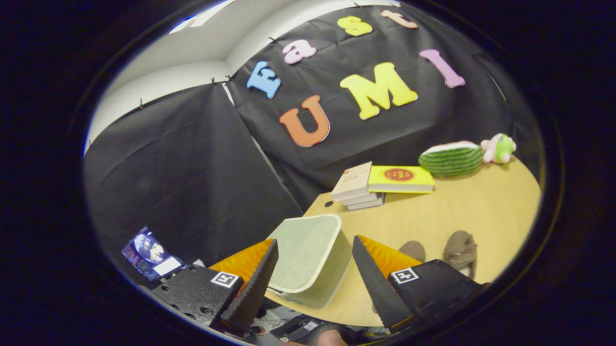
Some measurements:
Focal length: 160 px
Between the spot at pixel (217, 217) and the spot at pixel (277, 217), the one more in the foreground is the spot at pixel (217, 217).
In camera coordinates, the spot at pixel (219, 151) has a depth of 998 millimeters.
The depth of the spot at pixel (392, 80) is 622 millimeters.
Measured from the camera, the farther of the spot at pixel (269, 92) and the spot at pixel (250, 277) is the spot at pixel (269, 92).
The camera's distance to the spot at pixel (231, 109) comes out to 1108 millimeters.
